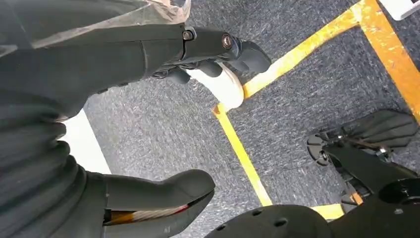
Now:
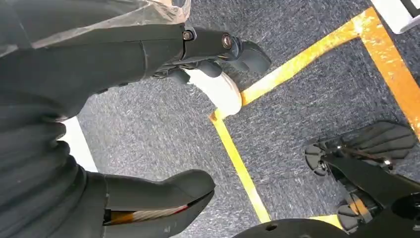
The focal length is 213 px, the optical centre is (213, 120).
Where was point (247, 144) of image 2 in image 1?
[250, 136]
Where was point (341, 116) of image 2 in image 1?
[342, 106]
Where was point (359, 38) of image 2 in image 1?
[359, 26]
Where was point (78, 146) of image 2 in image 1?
[88, 143]
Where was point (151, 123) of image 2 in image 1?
[157, 118]
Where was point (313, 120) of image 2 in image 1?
[314, 111]
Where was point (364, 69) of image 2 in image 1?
[364, 57]
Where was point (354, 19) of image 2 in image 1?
[354, 7]
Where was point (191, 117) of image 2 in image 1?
[195, 111]
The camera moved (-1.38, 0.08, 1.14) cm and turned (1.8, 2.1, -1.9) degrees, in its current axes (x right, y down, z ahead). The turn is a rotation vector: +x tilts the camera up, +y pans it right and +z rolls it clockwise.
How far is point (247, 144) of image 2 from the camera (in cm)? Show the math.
In image 1: (250, 136)
Lens distortion: small
Without the rotation = (250, 136) rotated by (-1.8, -2.1, 1.9) degrees = (241, 144)
Shift in x = 241 − 247 = -6 px, too small to triangulate
Depth by eye ≈ 59.0 cm
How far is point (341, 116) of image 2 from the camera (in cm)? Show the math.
In image 1: (342, 106)
Lens distortion: small
Without the rotation = (342, 106) rotated by (-1.8, -2.1, 1.9) degrees = (332, 117)
Shift in x = 332 − 341 = -9 px, too small to triangulate
Depth by eye ≈ 45.9 cm
